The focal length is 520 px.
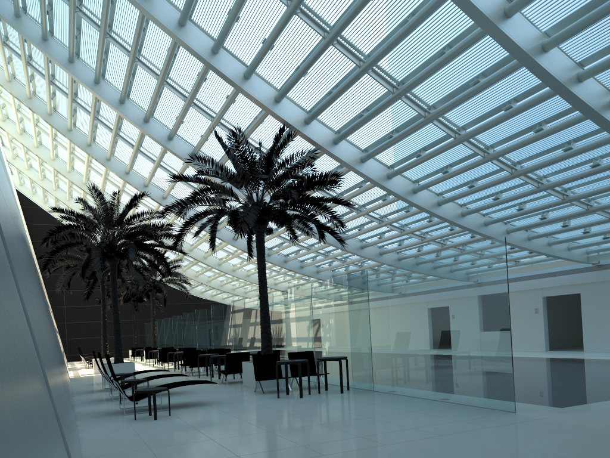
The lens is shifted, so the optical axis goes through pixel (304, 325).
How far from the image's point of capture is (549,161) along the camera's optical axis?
479 inches

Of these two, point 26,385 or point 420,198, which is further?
point 420,198

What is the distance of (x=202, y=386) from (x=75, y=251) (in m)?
30.4

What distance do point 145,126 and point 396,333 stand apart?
1285cm

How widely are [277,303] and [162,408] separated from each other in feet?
21.5

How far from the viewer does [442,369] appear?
30.3 ft

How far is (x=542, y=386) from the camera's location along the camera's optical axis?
36.0 feet

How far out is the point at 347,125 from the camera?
46.1ft

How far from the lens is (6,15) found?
1647 cm

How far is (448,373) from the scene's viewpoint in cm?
907

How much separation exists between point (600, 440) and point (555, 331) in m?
19.1

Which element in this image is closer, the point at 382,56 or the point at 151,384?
the point at 382,56

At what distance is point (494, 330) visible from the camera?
8064 millimetres

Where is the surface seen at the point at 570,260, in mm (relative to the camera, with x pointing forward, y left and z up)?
(18368, -9407, 2312)

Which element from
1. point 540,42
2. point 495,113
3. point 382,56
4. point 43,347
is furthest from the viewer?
point 495,113

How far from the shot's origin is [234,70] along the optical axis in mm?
13207

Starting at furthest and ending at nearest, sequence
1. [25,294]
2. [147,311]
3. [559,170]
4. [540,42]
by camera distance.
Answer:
[147,311] → [559,170] → [540,42] → [25,294]

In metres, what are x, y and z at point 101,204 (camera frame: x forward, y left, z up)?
(17.61, 6.90, 4.12)

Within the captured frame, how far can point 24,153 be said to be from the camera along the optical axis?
30.0 m

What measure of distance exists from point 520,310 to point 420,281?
14669 mm

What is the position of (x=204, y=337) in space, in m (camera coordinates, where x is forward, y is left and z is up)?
(24.16, 4.67, -0.53)

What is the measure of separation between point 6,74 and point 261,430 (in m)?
21.4

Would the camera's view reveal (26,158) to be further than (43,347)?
Yes
